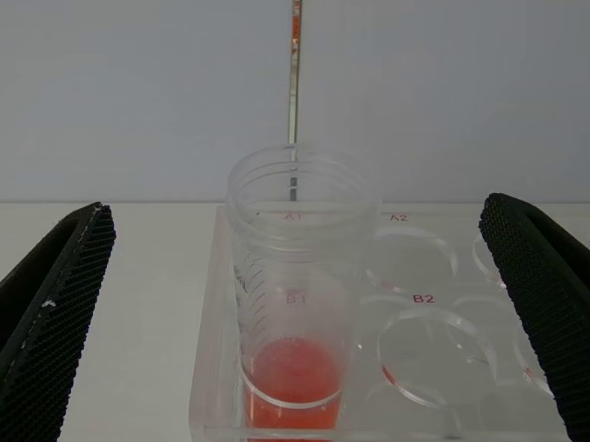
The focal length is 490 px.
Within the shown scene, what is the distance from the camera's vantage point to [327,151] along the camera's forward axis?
270 mm

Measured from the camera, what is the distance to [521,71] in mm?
247

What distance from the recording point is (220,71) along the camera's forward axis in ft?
0.782

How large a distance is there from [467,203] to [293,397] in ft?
0.676

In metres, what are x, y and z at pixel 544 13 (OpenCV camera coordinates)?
(0.112, -0.093, 0.229)

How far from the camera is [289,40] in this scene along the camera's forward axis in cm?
23.1

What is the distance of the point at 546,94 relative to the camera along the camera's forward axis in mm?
256

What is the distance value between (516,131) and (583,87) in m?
0.035

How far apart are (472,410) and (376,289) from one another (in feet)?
0.207

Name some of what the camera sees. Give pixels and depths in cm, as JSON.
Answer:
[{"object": "red-filled test tube", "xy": [293, 377], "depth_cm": 13.0}]

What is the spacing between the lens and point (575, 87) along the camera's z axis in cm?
25.4

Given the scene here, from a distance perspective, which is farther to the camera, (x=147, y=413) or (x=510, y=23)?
(x=510, y=23)

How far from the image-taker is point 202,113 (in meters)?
0.252

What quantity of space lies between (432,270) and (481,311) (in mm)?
30

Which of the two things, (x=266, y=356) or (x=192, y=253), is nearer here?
(x=266, y=356)

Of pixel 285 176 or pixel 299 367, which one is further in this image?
pixel 285 176

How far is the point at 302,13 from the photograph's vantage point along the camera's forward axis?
0.223m

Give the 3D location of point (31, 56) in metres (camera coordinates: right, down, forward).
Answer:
(-0.128, -0.080, 0.228)
